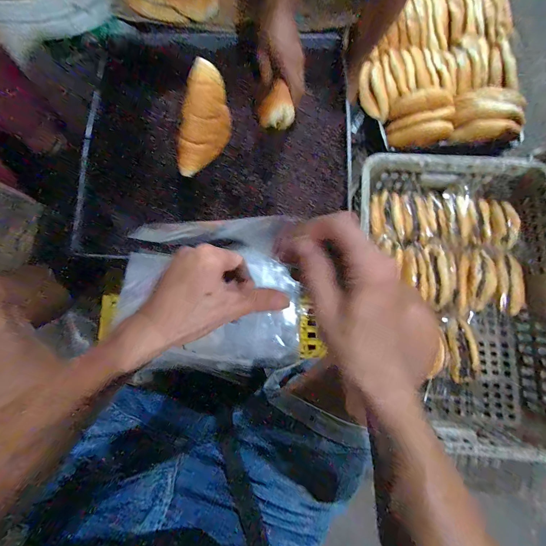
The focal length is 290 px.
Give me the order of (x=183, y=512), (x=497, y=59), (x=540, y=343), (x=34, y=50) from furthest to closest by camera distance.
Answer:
(x=497, y=59) > (x=540, y=343) > (x=34, y=50) > (x=183, y=512)

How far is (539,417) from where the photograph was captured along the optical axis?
2.052 ft

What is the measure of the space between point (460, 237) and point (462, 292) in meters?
0.14

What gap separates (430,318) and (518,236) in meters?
0.29

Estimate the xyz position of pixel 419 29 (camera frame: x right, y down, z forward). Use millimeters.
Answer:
(387, -648, 748)

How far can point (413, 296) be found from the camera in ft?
2.21

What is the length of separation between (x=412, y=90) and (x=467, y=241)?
40.1cm

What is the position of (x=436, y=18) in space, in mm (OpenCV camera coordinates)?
(438, -686, 755)

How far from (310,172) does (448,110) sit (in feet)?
1.49

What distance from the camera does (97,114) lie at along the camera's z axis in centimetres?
49.6

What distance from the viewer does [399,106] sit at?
2.352 feet

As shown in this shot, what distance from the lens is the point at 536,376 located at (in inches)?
25.44

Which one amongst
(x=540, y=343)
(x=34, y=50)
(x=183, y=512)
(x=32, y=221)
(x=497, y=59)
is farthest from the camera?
(x=497, y=59)

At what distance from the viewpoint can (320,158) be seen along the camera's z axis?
518 millimetres

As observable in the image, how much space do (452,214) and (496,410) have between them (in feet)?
1.53

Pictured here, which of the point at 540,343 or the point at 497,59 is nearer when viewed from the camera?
the point at 540,343

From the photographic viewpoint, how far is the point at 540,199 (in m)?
0.65

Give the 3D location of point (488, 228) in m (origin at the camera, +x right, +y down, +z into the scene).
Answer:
(0.517, -0.110, 0.705)

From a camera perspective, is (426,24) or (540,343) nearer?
(540,343)

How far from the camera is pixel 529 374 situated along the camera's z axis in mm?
660

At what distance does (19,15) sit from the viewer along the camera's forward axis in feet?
1.45

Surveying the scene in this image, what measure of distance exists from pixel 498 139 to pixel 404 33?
0.37 m

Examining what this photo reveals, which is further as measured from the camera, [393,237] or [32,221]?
[393,237]
